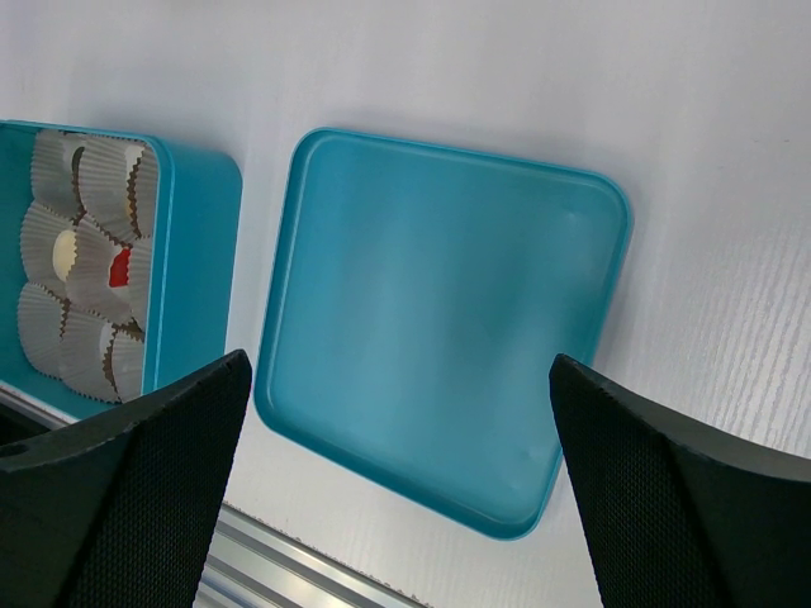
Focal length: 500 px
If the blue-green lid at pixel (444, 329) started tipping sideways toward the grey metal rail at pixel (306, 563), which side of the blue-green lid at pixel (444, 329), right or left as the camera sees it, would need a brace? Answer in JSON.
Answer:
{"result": "left"}
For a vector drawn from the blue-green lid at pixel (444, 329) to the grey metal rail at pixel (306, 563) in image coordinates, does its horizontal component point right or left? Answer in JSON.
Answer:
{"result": "left"}
